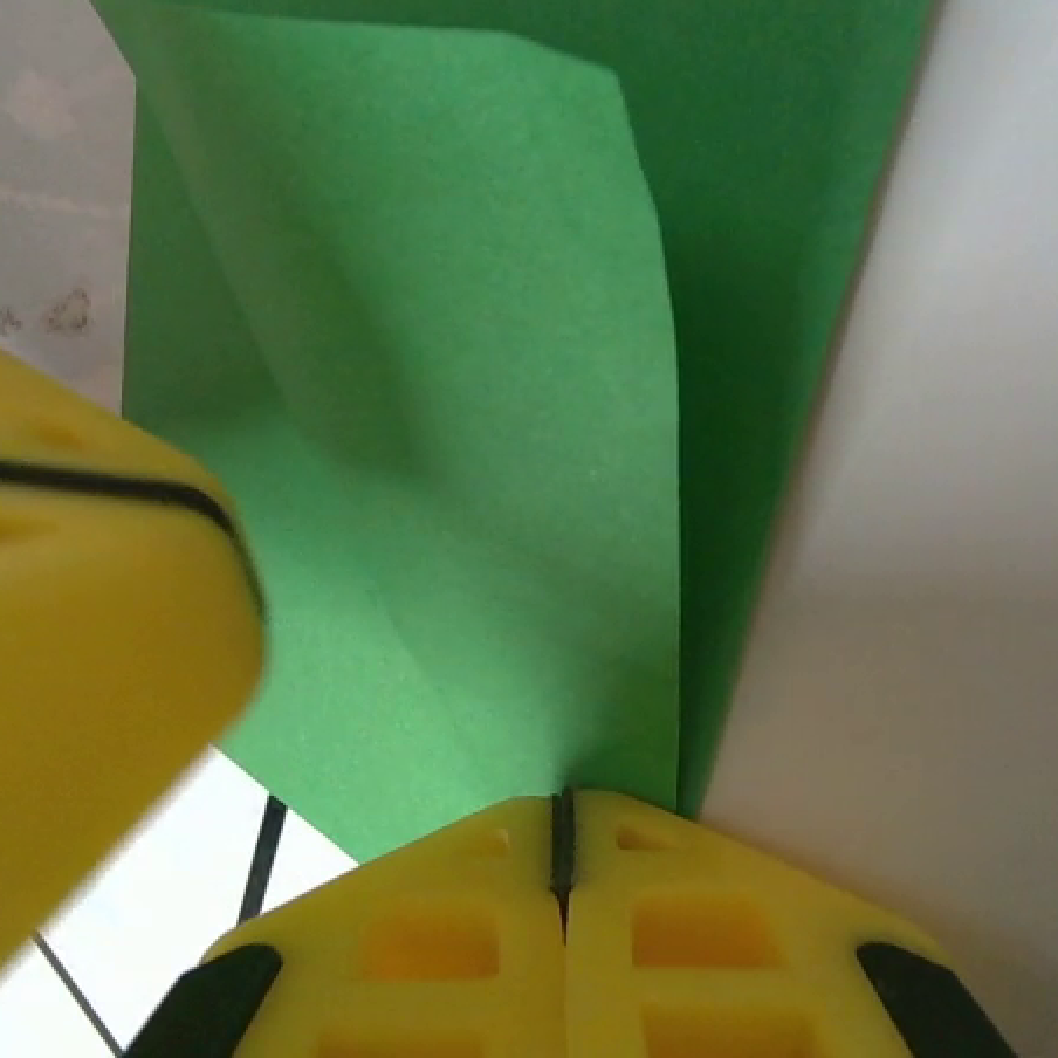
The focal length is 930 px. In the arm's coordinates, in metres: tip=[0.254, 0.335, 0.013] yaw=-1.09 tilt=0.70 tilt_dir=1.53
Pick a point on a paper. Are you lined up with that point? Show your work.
Paper: at (476, 403)
Going straight down, the gripper lands at: (580, 836)
Gap right in the image ~ -0.007 m
Gap up in the image ~ 0.044 m
Image right, in the arm's axes = (cos(yaw), sin(yaw)) = (cos(-1.09), sin(-1.09)) = (0.462, -0.887)
Image up, in the arm's axes = (-sin(yaw), cos(yaw)) = (0.887, 0.462)
Move = gap right * image right + gap up * image up = -0.007 * (0.462, -0.887) + 0.044 * (0.887, 0.462) = (0.036, 0.027) m
New position = tip + move = (0.254, 0.335) + (0.036, 0.027) = (0.290, 0.362) m
Distance to move = sqrt(0.036**2 + 0.027**2) = 0.045 m
Lined up (within 0.02 m)? 0.045 >= 0.02, so no
